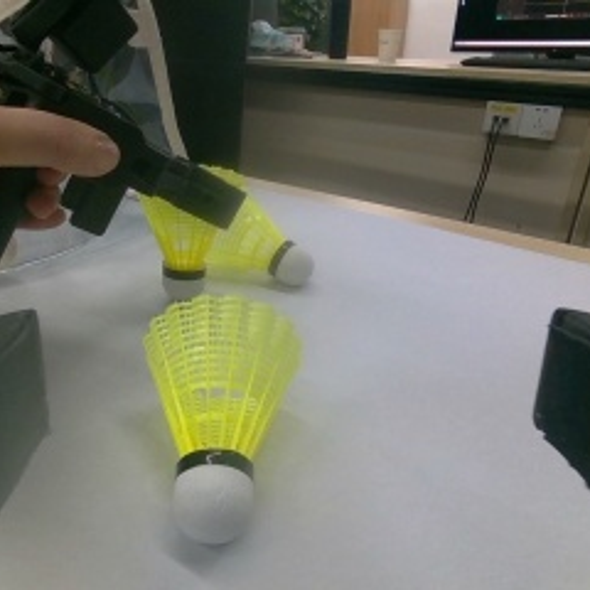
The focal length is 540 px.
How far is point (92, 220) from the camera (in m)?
0.251
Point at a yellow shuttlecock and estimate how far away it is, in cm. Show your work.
Pixel: (222, 345)
Opposite edges: (222, 296), (222, 542)
Size in pixels = 542 − 296 = 246 px
True size ≈ 8.7 cm
Distance = focal length × true size ÷ size in pixels = 540 × 8.7 ÷ 246 = 19.1 cm
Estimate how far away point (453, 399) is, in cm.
24.8
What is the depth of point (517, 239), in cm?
50.3
